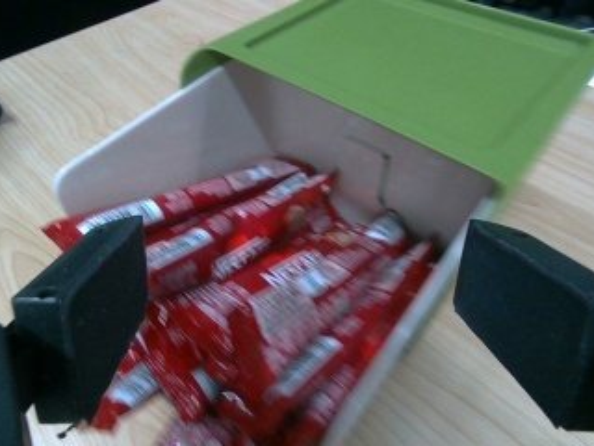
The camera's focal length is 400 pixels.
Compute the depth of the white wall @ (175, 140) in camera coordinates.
19.5 cm
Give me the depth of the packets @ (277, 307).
14.1 cm
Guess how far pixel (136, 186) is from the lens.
18.9 cm
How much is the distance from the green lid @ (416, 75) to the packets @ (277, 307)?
11.5 cm
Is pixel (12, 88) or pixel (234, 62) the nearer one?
pixel (234, 62)
